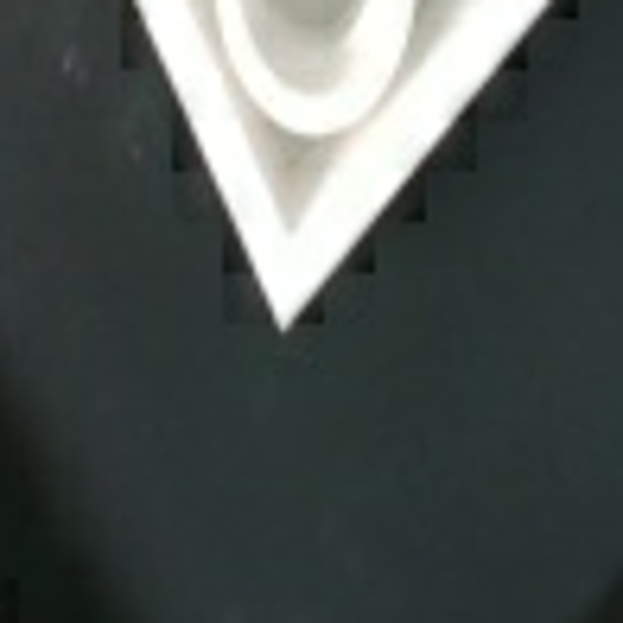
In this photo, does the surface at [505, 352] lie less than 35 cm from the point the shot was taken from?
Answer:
yes
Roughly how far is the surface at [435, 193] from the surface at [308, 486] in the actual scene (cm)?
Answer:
The surface at [308, 486] lies at a distance from the surface at [435, 193] of about 4 cm.
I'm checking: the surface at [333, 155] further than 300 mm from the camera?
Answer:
no
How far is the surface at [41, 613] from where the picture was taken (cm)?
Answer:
Looking through the camera, the surface at [41, 613] is about 21 cm away.
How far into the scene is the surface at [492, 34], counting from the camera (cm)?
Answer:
The surface at [492, 34] has a depth from the camera of 15 cm.
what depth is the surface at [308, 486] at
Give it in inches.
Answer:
The surface at [308, 486] is at a depth of 8 in.
